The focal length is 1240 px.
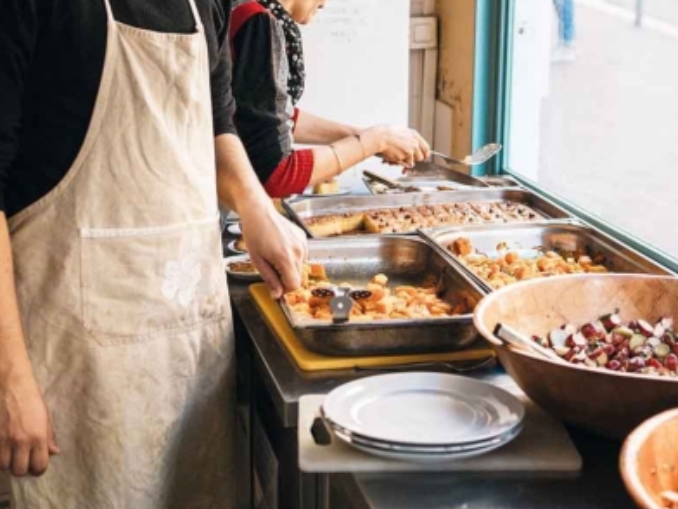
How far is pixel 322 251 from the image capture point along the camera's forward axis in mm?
2638

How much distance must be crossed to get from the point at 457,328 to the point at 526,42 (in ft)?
7.10

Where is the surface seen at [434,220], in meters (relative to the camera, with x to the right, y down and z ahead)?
(0.23, -0.08, 3.01)

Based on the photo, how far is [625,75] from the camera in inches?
141

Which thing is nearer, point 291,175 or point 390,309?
point 390,309

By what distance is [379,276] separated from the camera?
257cm

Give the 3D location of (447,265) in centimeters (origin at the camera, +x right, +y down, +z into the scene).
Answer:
(22, 2, 253)

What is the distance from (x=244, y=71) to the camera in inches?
108

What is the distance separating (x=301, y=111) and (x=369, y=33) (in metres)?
0.41

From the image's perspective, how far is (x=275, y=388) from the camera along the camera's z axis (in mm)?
2001

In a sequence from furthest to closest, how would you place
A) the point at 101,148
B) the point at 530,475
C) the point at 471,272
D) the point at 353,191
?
the point at 353,191, the point at 471,272, the point at 101,148, the point at 530,475

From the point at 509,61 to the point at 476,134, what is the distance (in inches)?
11.2

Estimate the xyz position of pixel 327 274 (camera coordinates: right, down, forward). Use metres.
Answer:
(-0.02, 0.04, 2.63)

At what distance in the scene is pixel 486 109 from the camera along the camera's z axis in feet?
13.6

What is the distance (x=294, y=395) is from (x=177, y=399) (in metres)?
0.33

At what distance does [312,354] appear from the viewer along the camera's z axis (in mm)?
2100

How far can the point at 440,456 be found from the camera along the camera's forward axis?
5.37ft

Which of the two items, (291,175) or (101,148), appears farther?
(291,175)

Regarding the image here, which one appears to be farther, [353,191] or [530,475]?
[353,191]

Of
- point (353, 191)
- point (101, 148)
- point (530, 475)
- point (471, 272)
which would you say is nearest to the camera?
point (530, 475)

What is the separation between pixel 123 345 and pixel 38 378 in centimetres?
15

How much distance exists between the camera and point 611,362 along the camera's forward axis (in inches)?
71.8

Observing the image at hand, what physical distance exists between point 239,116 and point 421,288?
0.59 m
